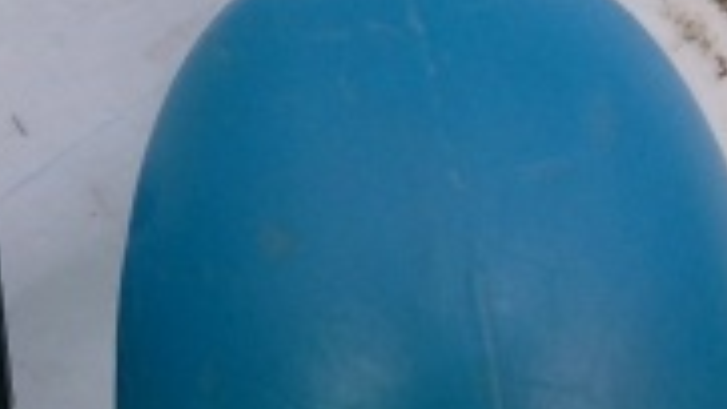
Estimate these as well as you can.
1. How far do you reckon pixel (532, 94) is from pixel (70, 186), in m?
about 0.173 m
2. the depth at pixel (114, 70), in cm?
about 21.0 cm
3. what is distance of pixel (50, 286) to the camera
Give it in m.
about 0.220 m
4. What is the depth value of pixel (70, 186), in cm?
about 21.5 cm
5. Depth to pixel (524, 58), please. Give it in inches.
about 2.6 in
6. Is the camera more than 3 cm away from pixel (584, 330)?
yes
